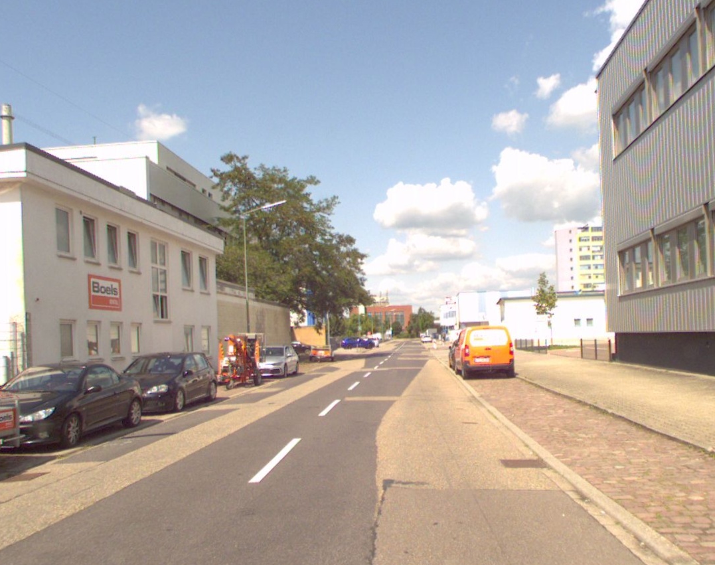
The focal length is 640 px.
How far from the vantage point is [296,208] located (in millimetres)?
45303

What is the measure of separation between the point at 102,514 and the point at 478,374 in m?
19.3

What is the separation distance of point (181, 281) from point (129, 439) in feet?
48.0

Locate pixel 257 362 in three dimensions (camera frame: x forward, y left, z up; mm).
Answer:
(25160, 3900, -3148)

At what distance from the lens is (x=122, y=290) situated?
69.4 ft

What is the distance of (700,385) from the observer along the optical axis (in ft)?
46.2

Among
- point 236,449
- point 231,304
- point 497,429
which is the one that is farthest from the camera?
point 231,304

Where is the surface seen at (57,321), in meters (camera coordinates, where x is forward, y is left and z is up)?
(17.38, 7.95, -1.05)

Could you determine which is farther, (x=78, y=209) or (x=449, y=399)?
(x=78, y=209)

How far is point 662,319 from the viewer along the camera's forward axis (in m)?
18.7

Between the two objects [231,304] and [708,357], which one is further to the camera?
[231,304]

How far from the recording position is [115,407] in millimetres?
12110

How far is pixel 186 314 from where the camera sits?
26.4m

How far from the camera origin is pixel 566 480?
703 cm

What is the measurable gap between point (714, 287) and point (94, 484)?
14.1 m

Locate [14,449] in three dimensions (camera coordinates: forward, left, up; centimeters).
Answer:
(899, 477, -230)

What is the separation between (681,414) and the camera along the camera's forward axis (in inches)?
408

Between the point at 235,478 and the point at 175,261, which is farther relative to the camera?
the point at 175,261

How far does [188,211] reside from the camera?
4502cm

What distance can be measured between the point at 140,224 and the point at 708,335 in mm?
17539

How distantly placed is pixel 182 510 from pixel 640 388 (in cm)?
1174

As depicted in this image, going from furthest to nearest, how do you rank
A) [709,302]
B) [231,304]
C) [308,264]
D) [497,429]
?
[308,264] → [231,304] → [709,302] → [497,429]

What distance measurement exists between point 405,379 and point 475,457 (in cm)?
1459
